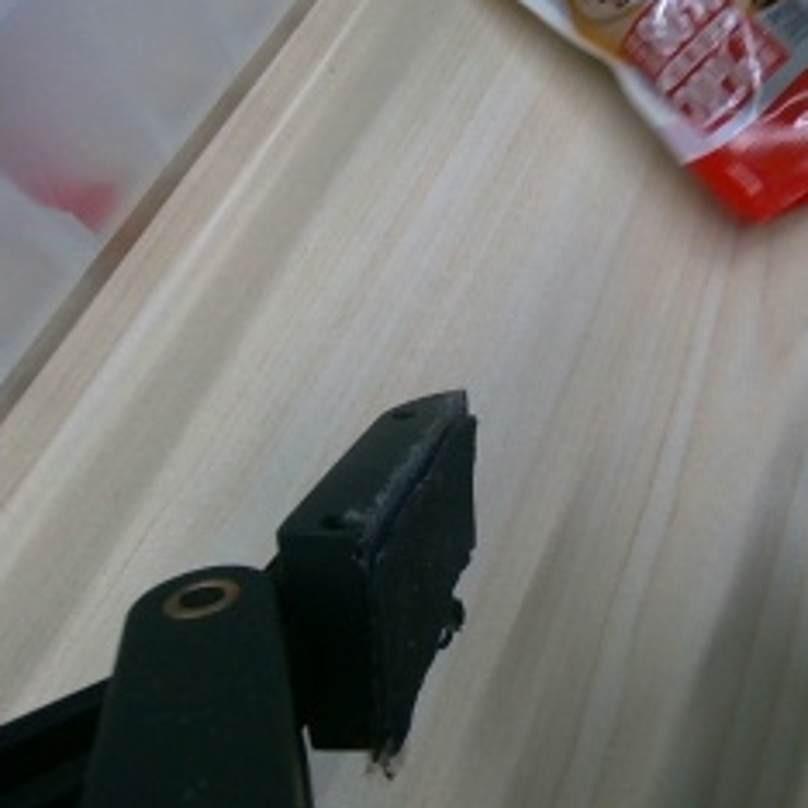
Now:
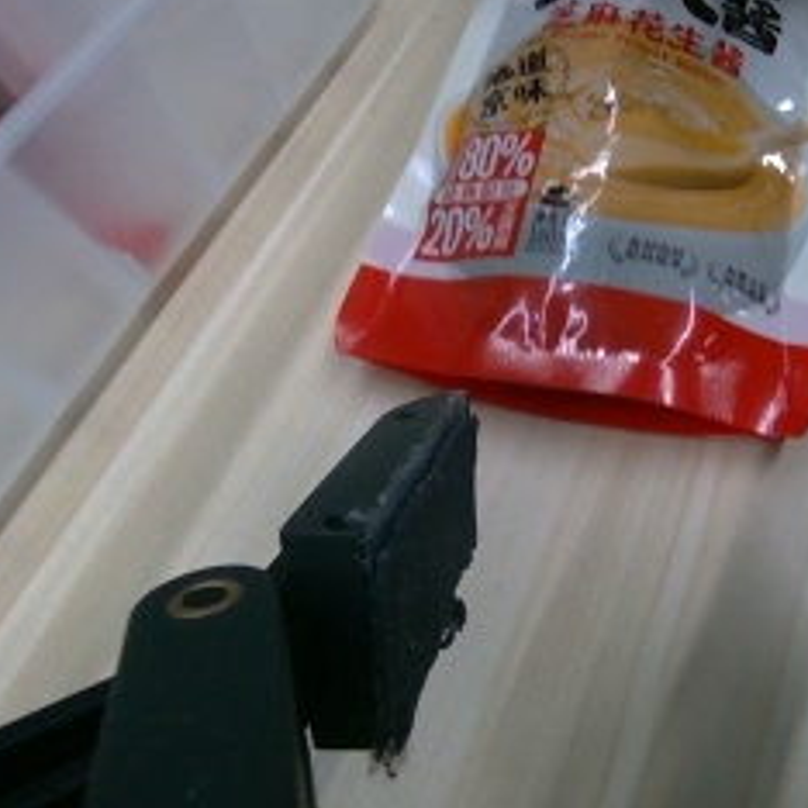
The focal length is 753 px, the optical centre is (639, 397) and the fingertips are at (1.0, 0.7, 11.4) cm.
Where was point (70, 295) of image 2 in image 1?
[6, 255]
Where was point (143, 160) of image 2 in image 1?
[82, 113]
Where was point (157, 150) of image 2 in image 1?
[97, 103]
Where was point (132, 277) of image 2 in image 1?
[76, 239]
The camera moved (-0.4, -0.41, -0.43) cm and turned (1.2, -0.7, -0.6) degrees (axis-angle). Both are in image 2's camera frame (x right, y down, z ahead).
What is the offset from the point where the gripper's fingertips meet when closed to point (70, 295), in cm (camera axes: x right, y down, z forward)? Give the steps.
In image 1: (6, 255)
Lens distortion: small
Without the rotation = (6, 255) rotated by (-1.2, 0.7, 0.6) degrees = (25, 266)
Disparity in x = 25 − 70 = -45 px
Pixels from centre = 25 − 639 = -614 px
Depth = (focal length × move right − pixels from centre × move ahead) ÷ disparity = (753 × (-0.4) − (-614) × (-0.43)) ÷ (-45) = (-301.2 − 264.02) ÷ (-45) = -565.22 ÷ (-45) = 12.6 cm
Right of the camera = (x − centre x) × depth ÷ focal length = (70 − 639) × 12.6 ÷ 753 = -9.5 cm
Down from the camera = (y − centre y) × depth ÷ focal length = (295 − 397) × 12.6 ÷ 753 = -1.7 cm
Offset = (right, down, depth) − fingertips = (-9.5, -1.7, 12.6) − (1.0, 0.7, 11.4) = (-10.5, -2.4, 1.2) cm
Between the fingers? no
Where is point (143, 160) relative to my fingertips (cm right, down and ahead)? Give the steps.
In image 1: (82, 113)
Lens distortion: small
Without the rotation = (82, 113) rotated by (-1.2, 0.7, 0.6) degrees = (103, 128)
Disparity in x = 103 − 143 = -40 px
Pixels from centre = 103 − 639 = -536 px
Depth = (focal length × move right − pixels from centre × move ahead) ÷ disparity = (753 × (-0.4) − (-536) × (-0.43)) ÷ (-40) = (-301.2 − 230.48) ÷ (-40) = -531.68 ÷ (-40) = 13.3 cm
Right of the camera = (x − centre x) × depth ÷ focal length = (143 − 639) × 13.3 ÷ 753 = -8.8 cm
Down from the camera = (y − centre y) × depth ÷ focal length = (160 − 397) × 13.3 ÷ 753 = -4.2 cm
Offset = (right, down, depth) − fingertips = (-8.8, -4.2, 13.3) − (1.0, 0.7, 11.4) = (-9.8, -4.9, 1.9) cm
Between the fingers? no
